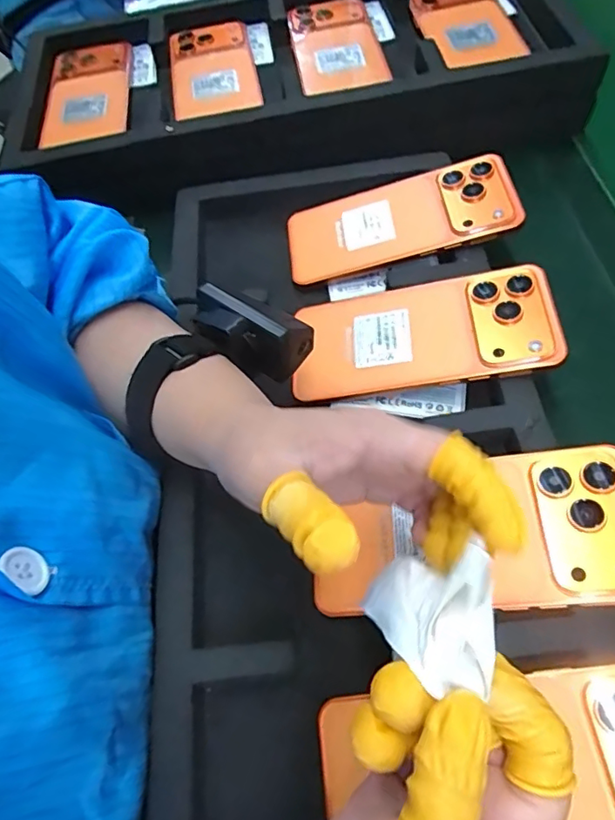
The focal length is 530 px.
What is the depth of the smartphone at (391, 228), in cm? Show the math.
Opposite edges: (290, 255), (515, 188)
True size across the line of sight: about 17.3 cm
Size in the image = sqrt((515 - 290)^2 + (255 - 188)^2) = 235 px
Distance from the camera = focal length * true size / size in the image = 530 * 17.3 / 235 = 39.0 cm
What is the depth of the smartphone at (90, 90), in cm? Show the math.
Opposite edges: (85, 47), (85, 141)
True size across the line of sight: about 8.6 cm
Size in the image = 141 - 47 = 94 px
Distance from the camera = focal length * true size / size in the image = 530 * 8.6 / 94 = 48.5 cm
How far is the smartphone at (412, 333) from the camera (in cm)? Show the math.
Opposite edges: (292, 377), (562, 328)
True size across the line of sight: about 17.4 cm
Size in the image = sqrt((562 - 292)^2 + (377 - 328)^2) = 274 px
Distance from the camera = focal length * true size / size in the image = 530 * 17.4 / 274 = 33.7 cm
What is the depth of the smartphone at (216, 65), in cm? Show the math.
Opposite edges: (170, 80), (255, 64)
True size across the line of sight: about 7.7 cm
Size in the image = sqrt((255 - 170)^2 + (80 - 64)^2) = 86 px
Distance from the camera = focal length * true size / size in the image = 530 * 7.7 / 86 = 47.5 cm
